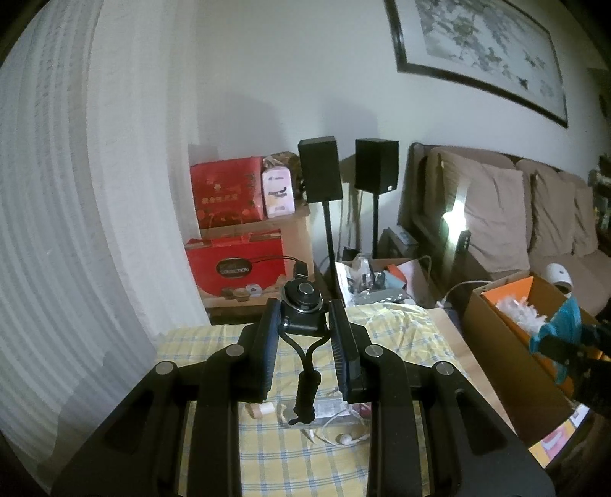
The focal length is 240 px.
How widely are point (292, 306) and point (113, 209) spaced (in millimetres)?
419

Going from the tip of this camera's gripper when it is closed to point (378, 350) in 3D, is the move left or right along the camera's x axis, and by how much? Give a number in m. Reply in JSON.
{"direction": "right", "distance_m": 0.028}

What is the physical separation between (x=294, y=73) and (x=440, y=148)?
0.761m

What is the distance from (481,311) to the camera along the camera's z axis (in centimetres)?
34.3

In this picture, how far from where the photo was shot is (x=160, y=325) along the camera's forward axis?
1.493 ft

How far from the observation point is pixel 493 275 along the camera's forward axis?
75.1cm

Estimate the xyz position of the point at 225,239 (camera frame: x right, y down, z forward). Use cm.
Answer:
(-24.1, -1.9, 70.6)

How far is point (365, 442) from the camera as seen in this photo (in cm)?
21.8

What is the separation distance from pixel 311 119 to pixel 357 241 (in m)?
0.667

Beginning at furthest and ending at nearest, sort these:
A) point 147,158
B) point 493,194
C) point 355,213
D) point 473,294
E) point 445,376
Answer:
point 355,213 → point 493,194 → point 147,158 → point 473,294 → point 445,376

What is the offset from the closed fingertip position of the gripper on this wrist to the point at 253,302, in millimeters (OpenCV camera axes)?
(-168, 155, 639)

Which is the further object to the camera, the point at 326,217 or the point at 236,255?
the point at 326,217

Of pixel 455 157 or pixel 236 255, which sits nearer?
pixel 236 255

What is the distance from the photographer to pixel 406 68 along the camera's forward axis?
83.9 cm

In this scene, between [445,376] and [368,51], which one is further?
[368,51]

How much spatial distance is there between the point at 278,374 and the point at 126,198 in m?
0.441

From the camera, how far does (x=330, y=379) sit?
32.2 centimetres

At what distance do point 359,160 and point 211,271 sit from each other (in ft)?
2.347

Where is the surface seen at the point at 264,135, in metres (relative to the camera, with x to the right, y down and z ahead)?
(-0.183, -0.524, 1.020)

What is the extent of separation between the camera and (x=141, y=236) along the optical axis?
42.7 cm

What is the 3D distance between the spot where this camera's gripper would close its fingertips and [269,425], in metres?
0.252

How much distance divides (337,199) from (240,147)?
56.1 centimetres

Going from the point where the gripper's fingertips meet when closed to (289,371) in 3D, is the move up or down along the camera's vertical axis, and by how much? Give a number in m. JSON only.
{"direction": "down", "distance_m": 0.168}

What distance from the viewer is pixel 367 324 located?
1.380 ft

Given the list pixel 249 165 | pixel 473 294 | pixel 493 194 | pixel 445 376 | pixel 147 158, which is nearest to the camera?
pixel 445 376

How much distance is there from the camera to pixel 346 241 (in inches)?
48.55

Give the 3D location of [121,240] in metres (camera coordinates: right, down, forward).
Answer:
(-0.348, -0.011, 0.352)
